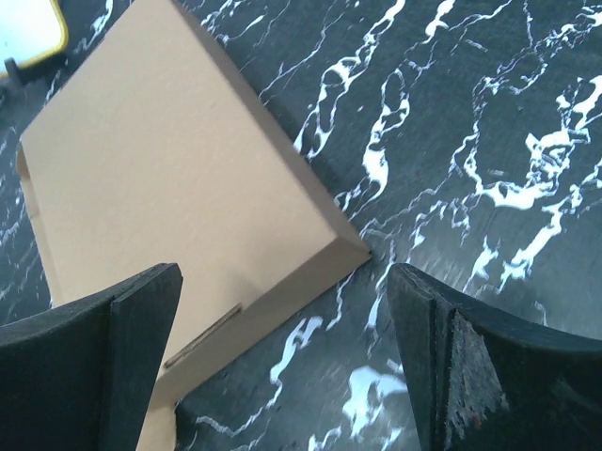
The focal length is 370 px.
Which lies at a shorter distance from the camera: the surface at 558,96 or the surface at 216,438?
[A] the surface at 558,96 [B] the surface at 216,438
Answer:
[A]
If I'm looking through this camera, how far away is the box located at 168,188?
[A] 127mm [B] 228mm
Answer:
[B]
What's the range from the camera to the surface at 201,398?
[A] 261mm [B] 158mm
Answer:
[A]
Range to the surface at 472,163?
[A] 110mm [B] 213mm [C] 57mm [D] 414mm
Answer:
[B]
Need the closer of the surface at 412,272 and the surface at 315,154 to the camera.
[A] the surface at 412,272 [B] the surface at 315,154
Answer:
[A]
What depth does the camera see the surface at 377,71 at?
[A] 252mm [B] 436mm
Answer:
[A]
